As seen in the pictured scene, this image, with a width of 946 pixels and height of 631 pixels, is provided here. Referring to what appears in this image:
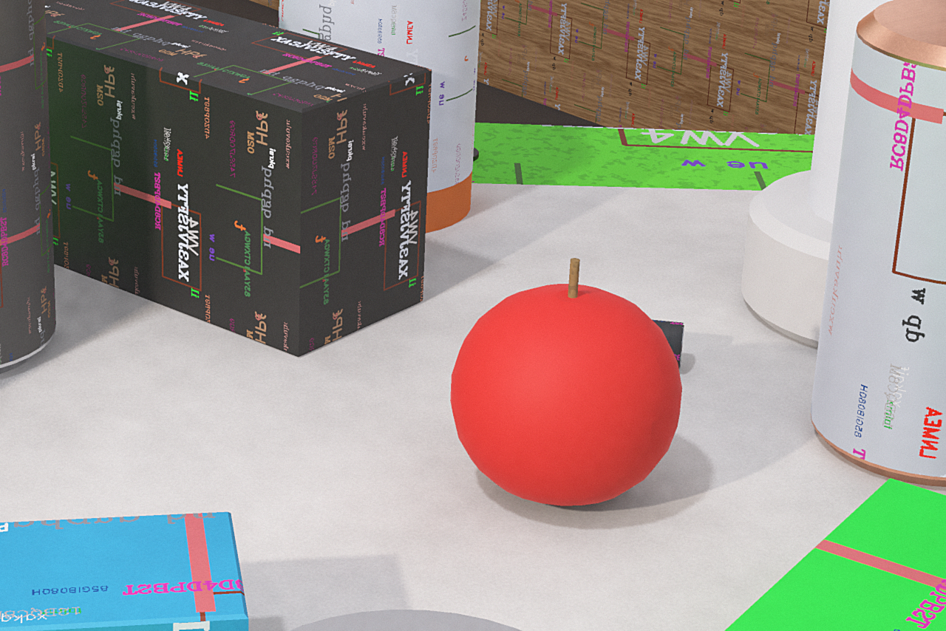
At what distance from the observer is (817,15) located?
11.363ft

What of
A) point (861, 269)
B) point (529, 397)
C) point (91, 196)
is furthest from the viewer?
point (91, 196)

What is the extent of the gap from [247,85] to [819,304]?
0.19m

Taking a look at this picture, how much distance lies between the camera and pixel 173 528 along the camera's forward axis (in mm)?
475

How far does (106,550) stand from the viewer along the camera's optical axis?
1.524 ft

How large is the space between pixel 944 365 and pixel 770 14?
303.2 cm

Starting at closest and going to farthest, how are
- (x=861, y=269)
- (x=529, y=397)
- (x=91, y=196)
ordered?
1. (x=529, y=397)
2. (x=861, y=269)
3. (x=91, y=196)

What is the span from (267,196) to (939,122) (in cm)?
19.9

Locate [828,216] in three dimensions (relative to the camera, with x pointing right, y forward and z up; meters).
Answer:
(0.111, 0.672, 0.031)

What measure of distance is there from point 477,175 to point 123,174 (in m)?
0.17

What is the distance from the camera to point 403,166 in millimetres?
659

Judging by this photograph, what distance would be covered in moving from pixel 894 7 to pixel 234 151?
0.20m

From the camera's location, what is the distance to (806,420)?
620mm

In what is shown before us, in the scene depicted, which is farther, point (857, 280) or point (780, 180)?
point (780, 180)

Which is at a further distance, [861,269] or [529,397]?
[861,269]

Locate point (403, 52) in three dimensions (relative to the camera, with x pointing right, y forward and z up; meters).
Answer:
(-0.023, 0.714, 0.088)

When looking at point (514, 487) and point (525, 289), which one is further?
point (525, 289)

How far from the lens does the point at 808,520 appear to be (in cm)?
56.4

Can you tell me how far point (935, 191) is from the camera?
1.807ft

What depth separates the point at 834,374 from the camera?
59.1cm

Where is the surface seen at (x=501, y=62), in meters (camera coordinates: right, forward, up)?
(0.053, 4.033, 0.475)

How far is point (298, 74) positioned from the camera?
2.112ft

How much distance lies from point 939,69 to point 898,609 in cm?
14.7
